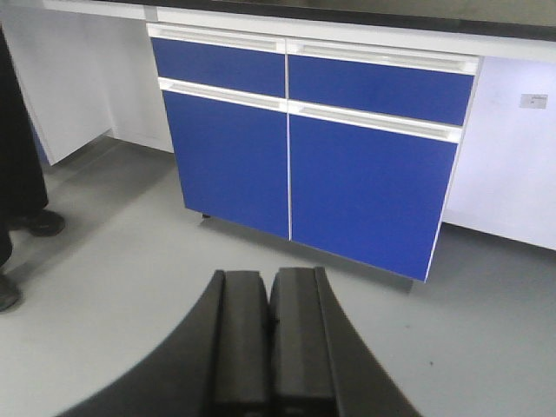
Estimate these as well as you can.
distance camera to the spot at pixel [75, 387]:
3.4 feet.
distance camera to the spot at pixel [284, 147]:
3.6 feet.
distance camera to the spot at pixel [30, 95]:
5.0 feet.
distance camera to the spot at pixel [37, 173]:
4.7 feet.
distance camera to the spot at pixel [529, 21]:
2.4 feet.
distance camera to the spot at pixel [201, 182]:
4.3 feet.
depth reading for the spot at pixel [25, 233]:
5.0 feet.
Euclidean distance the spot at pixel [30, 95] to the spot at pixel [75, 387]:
3.3 feet.
